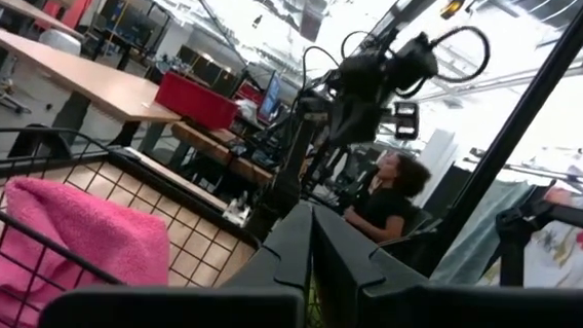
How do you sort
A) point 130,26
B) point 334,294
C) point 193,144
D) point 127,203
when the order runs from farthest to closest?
point 130,26, point 193,144, point 127,203, point 334,294

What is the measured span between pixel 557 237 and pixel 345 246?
112.34 inches

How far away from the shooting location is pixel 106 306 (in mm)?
33

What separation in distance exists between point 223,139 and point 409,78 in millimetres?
1648

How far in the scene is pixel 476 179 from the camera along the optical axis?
736 mm

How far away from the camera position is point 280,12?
532.2 centimetres

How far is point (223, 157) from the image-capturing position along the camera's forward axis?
70.79 inches

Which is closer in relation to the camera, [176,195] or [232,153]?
[176,195]

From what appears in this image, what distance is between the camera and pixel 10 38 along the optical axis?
4.668 ft

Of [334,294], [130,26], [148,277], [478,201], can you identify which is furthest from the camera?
[130,26]

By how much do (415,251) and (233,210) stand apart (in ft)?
1.444

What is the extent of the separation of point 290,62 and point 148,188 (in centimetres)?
505.5

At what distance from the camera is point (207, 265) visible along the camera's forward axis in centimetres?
55.4

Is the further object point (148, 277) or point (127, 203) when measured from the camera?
point (127, 203)

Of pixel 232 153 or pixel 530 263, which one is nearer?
pixel 232 153

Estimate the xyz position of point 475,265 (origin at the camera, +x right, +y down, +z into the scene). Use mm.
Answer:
(1576, 871, 2865)

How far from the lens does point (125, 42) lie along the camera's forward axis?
5.059 meters

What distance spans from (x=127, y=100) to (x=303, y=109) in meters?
1.383

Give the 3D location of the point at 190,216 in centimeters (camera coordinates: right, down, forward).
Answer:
(-21.7, 11.2, 70.6)

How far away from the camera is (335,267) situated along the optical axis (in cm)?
7.7

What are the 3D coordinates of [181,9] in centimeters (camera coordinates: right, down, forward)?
(-179.6, -250.0, 532.8)

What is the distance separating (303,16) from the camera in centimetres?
526.6

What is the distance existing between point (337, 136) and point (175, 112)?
185.5cm
